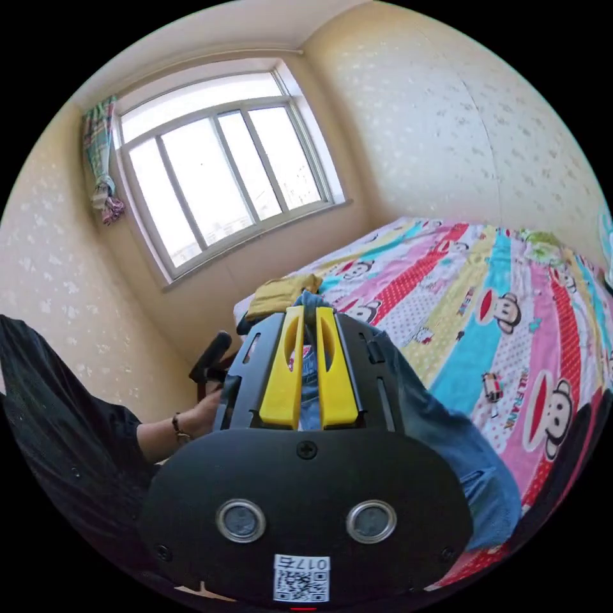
Guess how far the spot at pixel (329, 261) is from the lens.
A: 0.73 metres
B: 1.17 metres
Answer:
B: 1.17 metres
I want to know how far the spot at pixel (282, 219) is from the camera.
A: 1.62 metres
B: 2.97 metres
C: 5.45 metres
Answer:
A: 1.62 metres
what is distance of the spot at pixel (404, 172) to the camera
A: 1.99 metres
B: 1.23 metres
Answer:
B: 1.23 metres
Say the depth of the spot at pixel (343, 196).
A: 0.51 metres
B: 1.13 metres
C: 1.67 metres
D: 0.76 metres
Answer:
C: 1.67 metres
